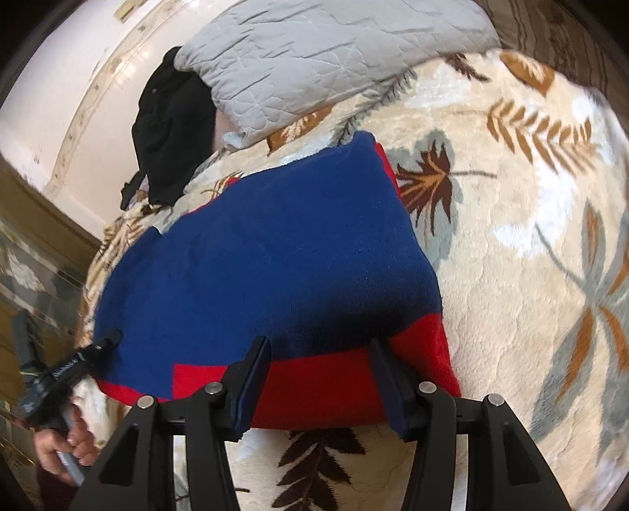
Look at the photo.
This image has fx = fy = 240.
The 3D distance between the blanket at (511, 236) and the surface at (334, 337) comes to five inches.
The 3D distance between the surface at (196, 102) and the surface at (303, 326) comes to twenty-one inches.
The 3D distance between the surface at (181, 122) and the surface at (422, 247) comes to twenty-one inches.
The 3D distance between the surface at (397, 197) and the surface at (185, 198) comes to seventeen inches.
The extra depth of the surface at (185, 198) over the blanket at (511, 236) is eleven inches.
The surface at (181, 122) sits fifteen inches from the camera.
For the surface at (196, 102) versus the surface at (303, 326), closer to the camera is the surface at (303, 326).
